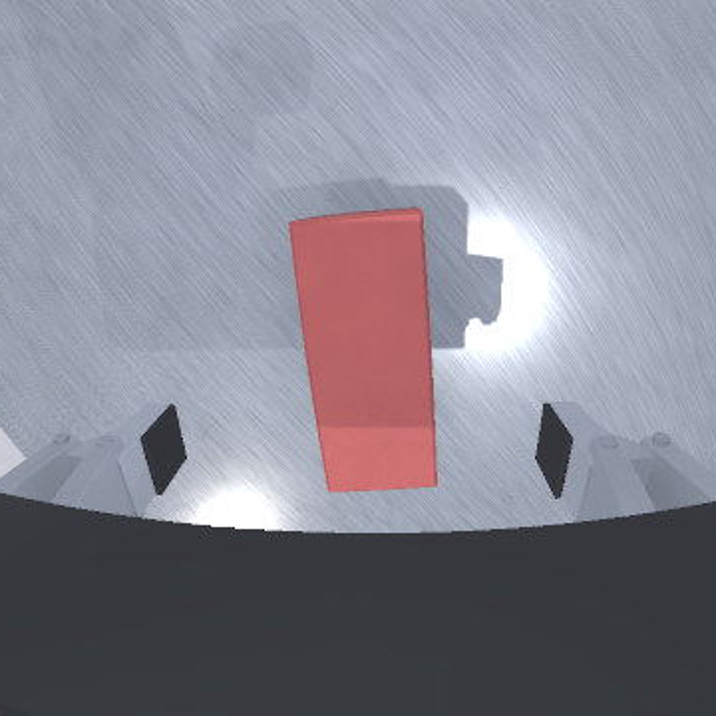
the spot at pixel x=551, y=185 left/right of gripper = right
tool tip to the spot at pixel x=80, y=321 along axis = 0.091 meters
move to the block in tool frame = 0.003 meters right, then 0.015 meters up, then 0.031 meters forward
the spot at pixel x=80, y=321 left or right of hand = left
